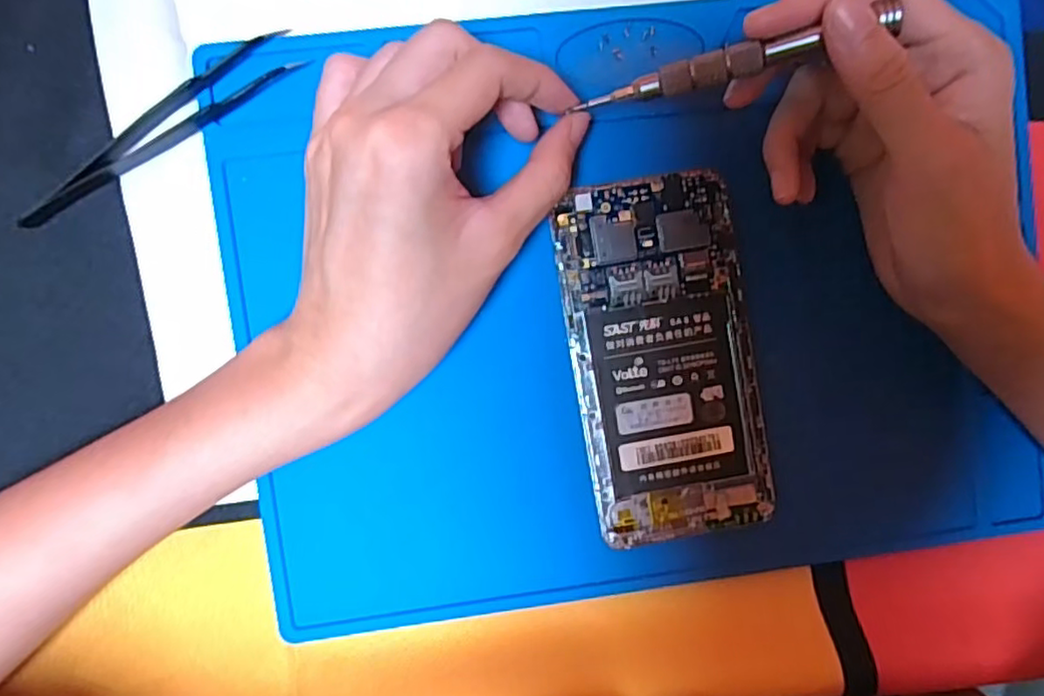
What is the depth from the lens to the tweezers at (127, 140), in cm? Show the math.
Edges: (31, 228), (289, 64)
Actual size parallel to the image plane ≈ 11.2 cm
Size in pixels = √((289 − 31)² + (228 − 64)²) = 306 px
Focal length ≈ 650 px
Distance = focal length × actual size ÷ size in pixels = 650 × 11.2 ÷ 306 = 23.8 cm
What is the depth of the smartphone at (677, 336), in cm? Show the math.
Edges: (634, 180), (691, 535)
Actual size parallel to the image plane ≈ 14.2 cm
Size in pixels = √((691 − 634)² + (535 − 180)²) = 360 px
Distance = focal length × actual size ÷ size in pixels = 650 × 14.2 ÷ 360 = 25.6 cm
